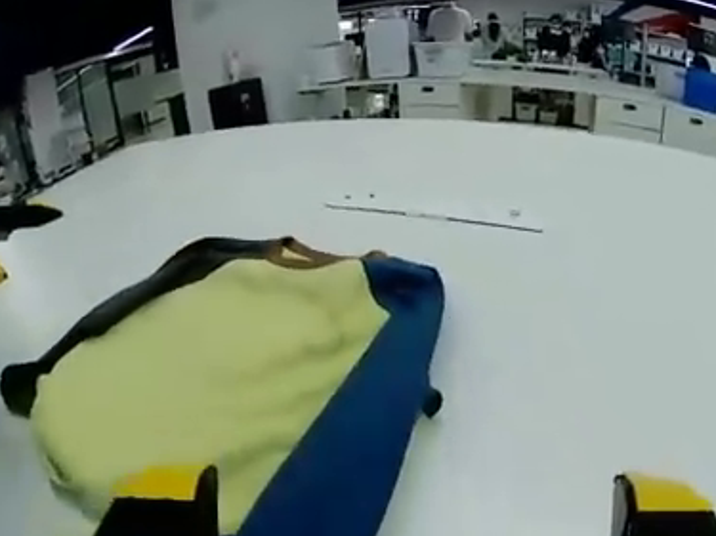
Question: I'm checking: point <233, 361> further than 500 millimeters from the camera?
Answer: no

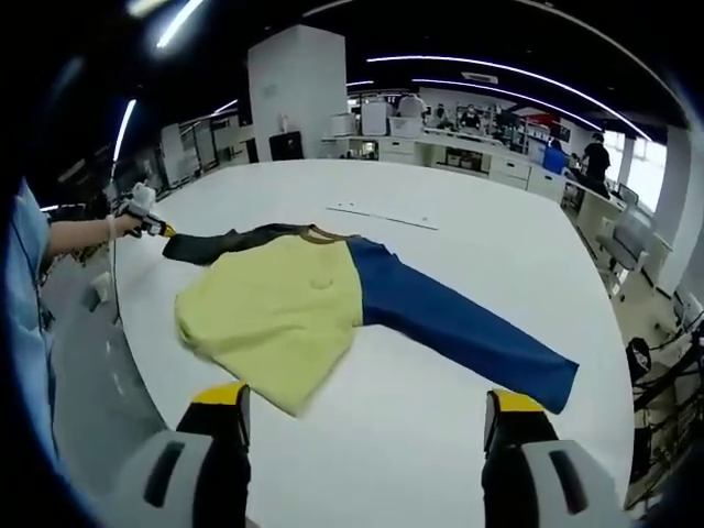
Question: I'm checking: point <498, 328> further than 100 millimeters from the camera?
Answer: yes

